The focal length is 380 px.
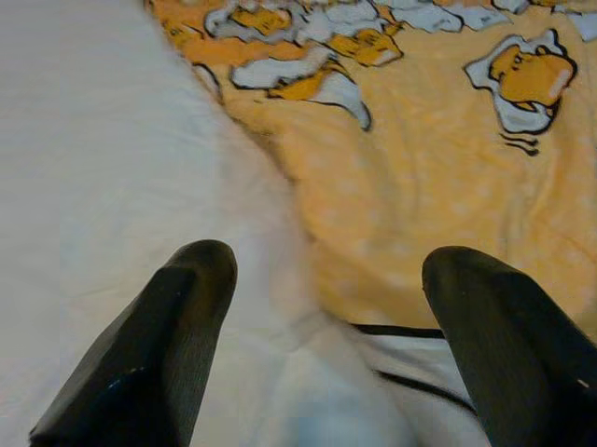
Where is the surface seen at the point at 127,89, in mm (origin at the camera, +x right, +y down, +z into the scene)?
(-213, -164, 454)

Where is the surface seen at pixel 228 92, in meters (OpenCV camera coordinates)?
(-0.085, -0.149, 0.425)

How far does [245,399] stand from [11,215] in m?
0.245

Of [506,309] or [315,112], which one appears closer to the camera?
[506,309]

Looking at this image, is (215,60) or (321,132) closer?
(321,132)

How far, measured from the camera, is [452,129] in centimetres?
36.6

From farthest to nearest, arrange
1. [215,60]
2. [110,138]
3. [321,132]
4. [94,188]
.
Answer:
[215,60], [110,138], [94,188], [321,132]

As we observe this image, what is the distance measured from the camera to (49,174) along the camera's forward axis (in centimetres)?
34.1

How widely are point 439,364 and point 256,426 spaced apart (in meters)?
0.113

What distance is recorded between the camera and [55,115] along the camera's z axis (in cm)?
41.5

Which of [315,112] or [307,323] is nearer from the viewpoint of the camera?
[307,323]

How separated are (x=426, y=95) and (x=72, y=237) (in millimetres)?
369

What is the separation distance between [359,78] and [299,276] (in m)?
0.278

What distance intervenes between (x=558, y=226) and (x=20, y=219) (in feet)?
1.363

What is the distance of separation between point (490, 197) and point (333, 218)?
0.454ft

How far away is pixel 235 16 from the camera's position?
1.992 ft

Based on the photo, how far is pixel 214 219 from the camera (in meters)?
0.301

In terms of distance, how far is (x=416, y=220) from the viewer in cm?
26.9

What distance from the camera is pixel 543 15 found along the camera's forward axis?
23.05 inches

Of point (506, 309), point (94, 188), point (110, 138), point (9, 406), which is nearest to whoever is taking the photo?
point (506, 309)

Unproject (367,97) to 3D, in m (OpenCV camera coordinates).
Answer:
(0.068, -0.138, 0.408)

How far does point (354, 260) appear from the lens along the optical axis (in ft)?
0.752

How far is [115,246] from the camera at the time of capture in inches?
11.09
